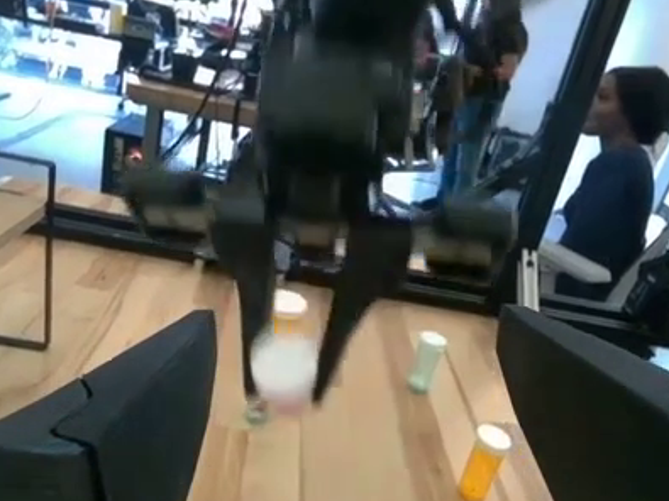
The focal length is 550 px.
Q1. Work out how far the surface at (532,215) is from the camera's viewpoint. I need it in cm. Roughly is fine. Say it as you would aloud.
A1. Seventy-four centimetres

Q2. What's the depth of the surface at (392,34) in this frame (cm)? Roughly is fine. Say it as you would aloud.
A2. Twenty-two centimetres

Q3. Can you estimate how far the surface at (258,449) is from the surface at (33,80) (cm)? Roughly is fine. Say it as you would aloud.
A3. Four hundred forty-three centimetres

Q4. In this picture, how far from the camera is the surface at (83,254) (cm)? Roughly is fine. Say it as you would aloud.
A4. Sixty-seven centimetres

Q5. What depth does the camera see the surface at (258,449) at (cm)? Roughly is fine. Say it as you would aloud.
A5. Forty-five centimetres

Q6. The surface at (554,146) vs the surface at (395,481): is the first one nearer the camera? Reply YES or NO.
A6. NO

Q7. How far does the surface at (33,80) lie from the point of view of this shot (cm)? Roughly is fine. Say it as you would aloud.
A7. Four hundred centimetres

